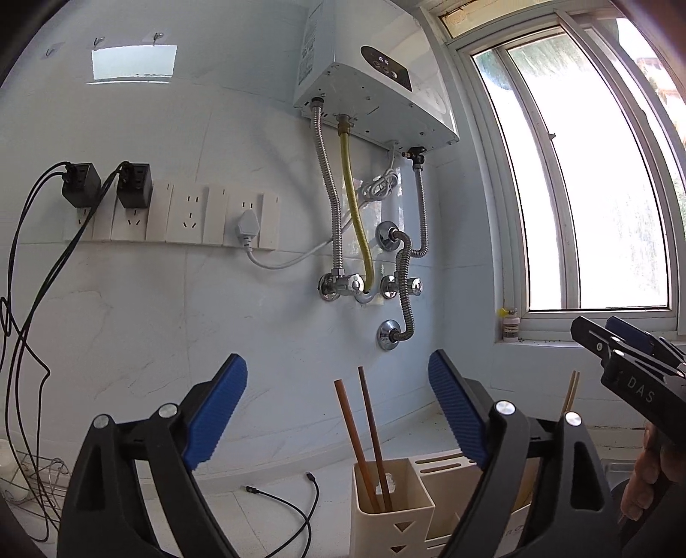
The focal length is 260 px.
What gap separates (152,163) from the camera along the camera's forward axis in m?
0.284

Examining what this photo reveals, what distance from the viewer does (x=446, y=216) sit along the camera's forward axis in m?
0.659

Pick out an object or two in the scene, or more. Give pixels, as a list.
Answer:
- holder (392, 507)

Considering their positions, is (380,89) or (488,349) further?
(488,349)

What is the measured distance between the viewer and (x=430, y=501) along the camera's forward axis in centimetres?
13.9

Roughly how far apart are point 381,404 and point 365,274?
0.923 feet

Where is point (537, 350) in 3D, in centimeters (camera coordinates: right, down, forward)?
(43.5, 13.6, 44.8)

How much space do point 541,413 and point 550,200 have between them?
524 millimetres

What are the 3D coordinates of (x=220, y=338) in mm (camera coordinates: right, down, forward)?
(-172, 72, 349)

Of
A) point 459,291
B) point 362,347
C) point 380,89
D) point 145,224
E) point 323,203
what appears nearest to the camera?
point 145,224

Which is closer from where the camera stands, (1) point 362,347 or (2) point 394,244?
(1) point 362,347

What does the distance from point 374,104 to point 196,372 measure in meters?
0.525

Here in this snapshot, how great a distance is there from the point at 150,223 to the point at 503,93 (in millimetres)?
978

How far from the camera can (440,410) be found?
63.5cm

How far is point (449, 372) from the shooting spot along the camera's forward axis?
0.091m

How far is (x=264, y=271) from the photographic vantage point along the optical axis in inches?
15.41

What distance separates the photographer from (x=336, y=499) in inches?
12.70

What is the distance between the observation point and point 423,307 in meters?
0.608
